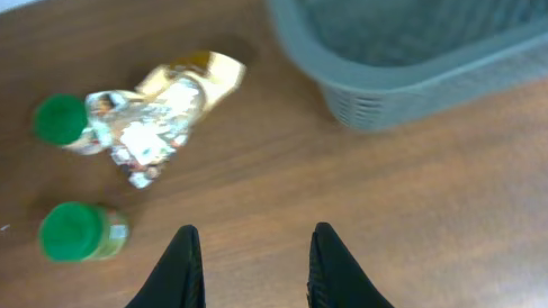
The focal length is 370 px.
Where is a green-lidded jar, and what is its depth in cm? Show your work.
Pixel: (83, 228)
Opposite edges: (84, 204), (84, 260)
Size in pixels = 260 - 204 = 56 px
Physical size ≈ 6.4 cm
Depth = focal length * physical size / size in pixels = 370 * 6.4 / 56 = 42.3 cm
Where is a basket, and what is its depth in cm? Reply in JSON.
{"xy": [437, 8], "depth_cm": 50.4}
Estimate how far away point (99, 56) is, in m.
0.593
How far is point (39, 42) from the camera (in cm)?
62.1
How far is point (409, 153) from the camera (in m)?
0.472
